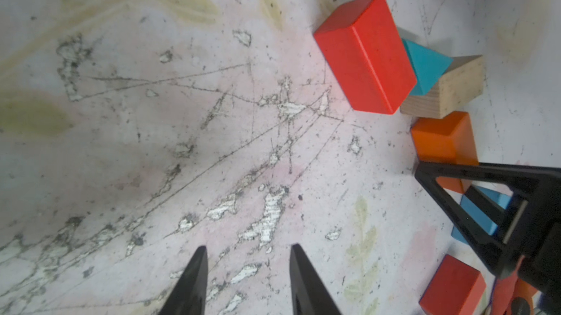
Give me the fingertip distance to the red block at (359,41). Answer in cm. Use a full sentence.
From the fingertips, the distance to the red block at (359,41) comes to 11.0 centimeters.

